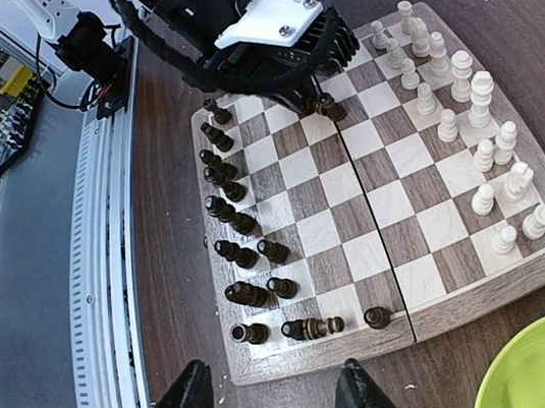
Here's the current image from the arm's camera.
How far are the spot at (410, 308) and the spot at (125, 172) from each other? Answer in centimetres. Roughly is fine.
Answer:
38 centimetres.
Identify whichever of the spot at (125, 172) and the spot at (403, 388) lies farther from the camera.
Answer:
The spot at (125, 172).
Quick sanity check: the spot at (83, 334) more than 17 centimetres out from the camera?
Answer:
Yes.
which one closer to camera, the spot at (401, 114) or the spot at (491, 354)?
Answer:
The spot at (491, 354).
distance from camera to the spot at (9, 256)? Answer in centimetres. Roughly is fine.
Answer:
53 centimetres.
What's the distance from my viewpoint to the spot at (410, 308)? Answer in centimetres. Roughly is fine.
Answer:
21 centimetres.
Please determine how far apart the spot at (9, 256) and the spot at (403, 388) are. Answer in centimetres. Roughly is fine.
Answer:
68 centimetres.
